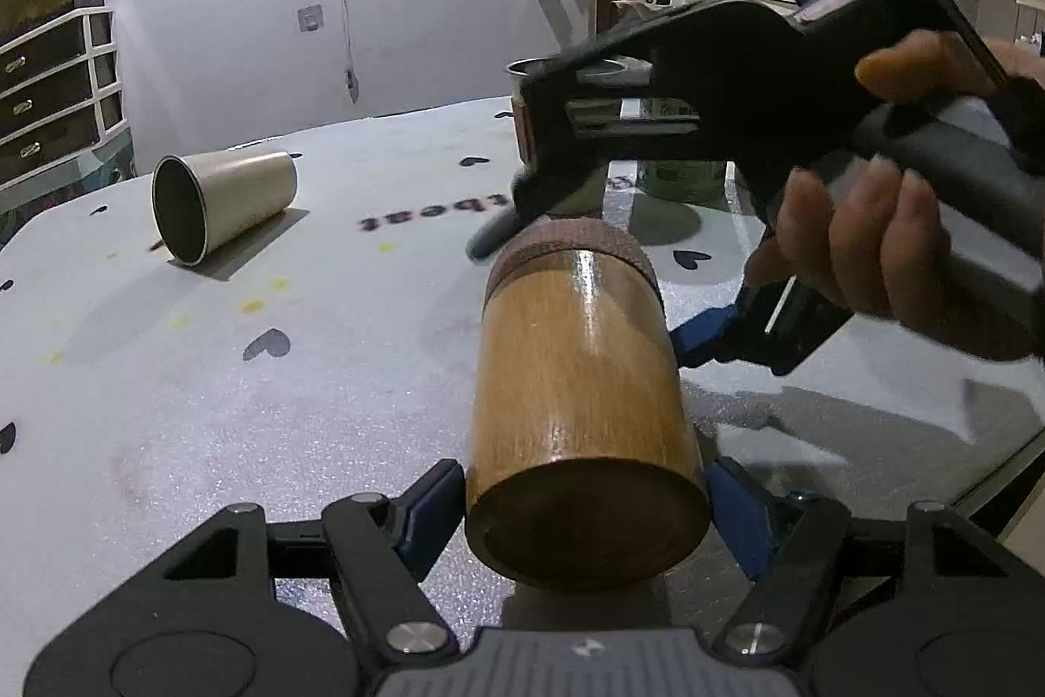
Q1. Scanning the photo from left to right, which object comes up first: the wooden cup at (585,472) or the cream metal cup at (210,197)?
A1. the cream metal cup

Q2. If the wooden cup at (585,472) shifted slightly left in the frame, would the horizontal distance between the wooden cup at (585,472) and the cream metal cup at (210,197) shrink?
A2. yes

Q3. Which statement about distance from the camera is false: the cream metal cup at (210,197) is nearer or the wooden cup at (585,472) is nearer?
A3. the cream metal cup is nearer

